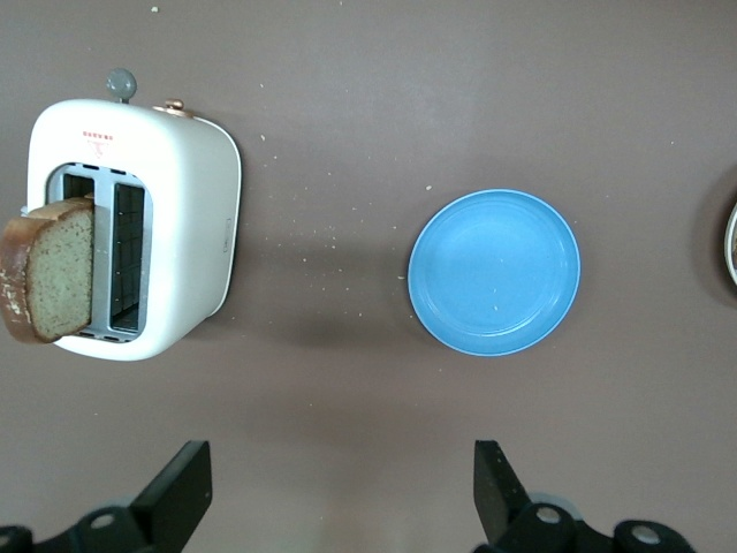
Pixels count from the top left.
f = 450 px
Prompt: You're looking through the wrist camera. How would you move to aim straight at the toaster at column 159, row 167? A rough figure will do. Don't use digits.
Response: Left sixteen centimetres, up fourteen centimetres

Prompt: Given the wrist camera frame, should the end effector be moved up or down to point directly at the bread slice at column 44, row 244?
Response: Up

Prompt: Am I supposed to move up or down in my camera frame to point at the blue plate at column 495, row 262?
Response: Up

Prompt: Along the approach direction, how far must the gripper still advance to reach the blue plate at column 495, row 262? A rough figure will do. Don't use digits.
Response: Thirty-seven centimetres

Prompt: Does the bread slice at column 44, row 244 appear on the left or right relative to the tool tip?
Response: Left

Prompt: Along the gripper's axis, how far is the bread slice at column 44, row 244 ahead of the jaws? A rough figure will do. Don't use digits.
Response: Sixteen centimetres

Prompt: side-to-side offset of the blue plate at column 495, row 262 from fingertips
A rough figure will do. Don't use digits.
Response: Right sixteen centimetres

